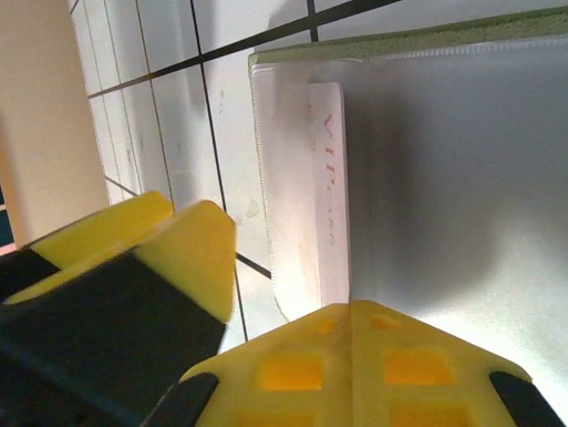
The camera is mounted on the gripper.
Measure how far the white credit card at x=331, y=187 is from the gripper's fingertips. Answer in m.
0.035

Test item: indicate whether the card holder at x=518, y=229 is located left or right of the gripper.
right

